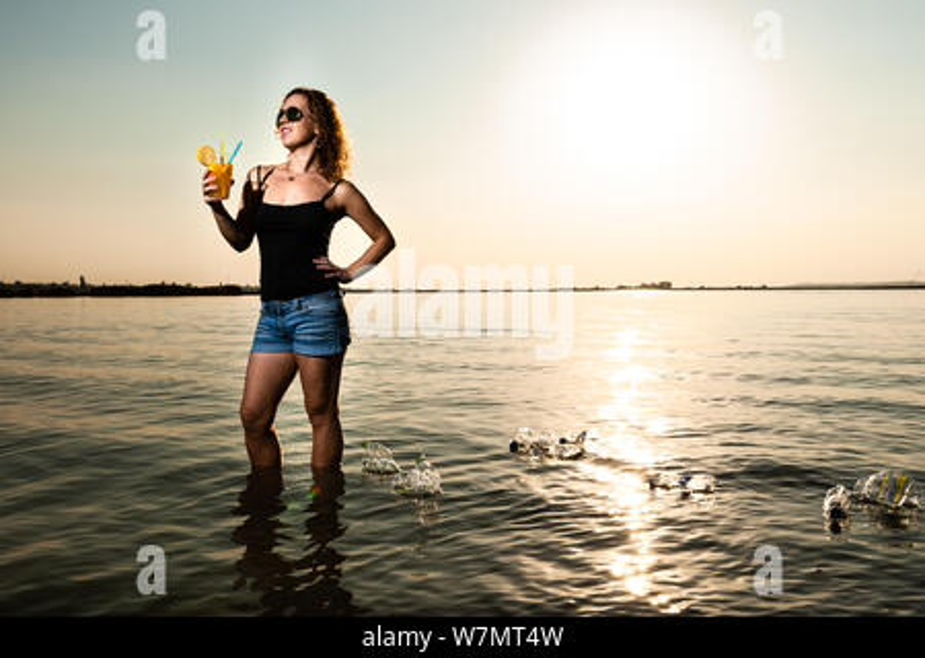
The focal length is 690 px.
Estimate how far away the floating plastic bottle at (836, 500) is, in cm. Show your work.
Edge pixels: (836, 485), (836, 520)
Actual size ≈ 29.7 cm
Size in pixels = 520 - 485 = 35 px
Depth = focal length * actual size / size in pixels = 690 * 29.7 / 35 = 585.5 cm
